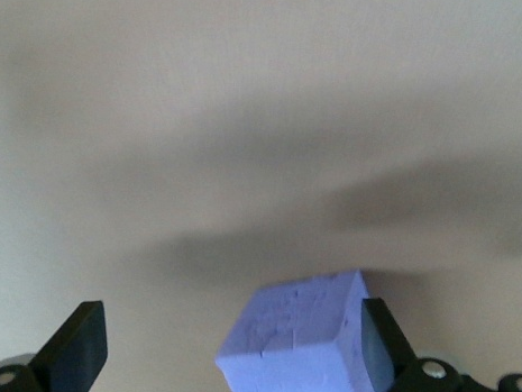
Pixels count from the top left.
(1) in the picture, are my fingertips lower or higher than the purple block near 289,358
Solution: higher
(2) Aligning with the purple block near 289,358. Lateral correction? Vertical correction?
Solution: 21 millimeters to the right and 27 millimeters down
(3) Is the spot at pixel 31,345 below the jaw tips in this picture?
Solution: yes
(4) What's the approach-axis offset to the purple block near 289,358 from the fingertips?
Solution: 8 millimeters
